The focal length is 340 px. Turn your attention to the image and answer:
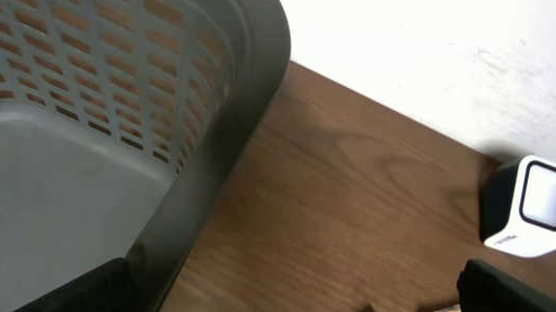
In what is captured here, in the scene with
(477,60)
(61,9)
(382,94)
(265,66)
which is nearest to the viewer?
(265,66)

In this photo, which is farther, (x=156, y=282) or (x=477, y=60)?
(x=477, y=60)

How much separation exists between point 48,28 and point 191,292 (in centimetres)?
26.8

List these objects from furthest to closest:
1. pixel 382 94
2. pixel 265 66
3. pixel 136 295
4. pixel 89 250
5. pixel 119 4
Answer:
pixel 382 94, pixel 89 250, pixel 119 4, pixel 265 66, pixel 136 295

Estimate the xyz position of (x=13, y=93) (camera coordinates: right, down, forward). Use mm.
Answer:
(-271, -64, 358)

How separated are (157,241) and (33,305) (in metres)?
0.045

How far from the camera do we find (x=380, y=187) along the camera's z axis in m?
0.464

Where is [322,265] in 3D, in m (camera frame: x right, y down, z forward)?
(0.053, 0.130, 0.400)

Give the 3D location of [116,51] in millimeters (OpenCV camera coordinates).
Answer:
(-115, -75, 248)

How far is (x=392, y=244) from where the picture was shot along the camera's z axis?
433mm

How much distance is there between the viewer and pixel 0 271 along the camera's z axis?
32.3 centimetres

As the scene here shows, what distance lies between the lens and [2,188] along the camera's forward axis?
0.352 meters

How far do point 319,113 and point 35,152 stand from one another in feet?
1.138

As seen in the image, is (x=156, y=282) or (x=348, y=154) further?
(x=348, y=154)

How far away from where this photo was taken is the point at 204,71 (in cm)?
22.2

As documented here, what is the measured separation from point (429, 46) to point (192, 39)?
33.3cm

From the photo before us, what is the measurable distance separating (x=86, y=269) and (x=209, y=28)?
279 millimetres

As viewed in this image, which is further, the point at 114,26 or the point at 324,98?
the point at 324,98

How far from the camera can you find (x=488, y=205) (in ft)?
1.562

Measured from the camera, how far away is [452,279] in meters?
0.433

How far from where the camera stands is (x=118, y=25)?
0.224 meters

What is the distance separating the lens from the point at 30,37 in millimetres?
269
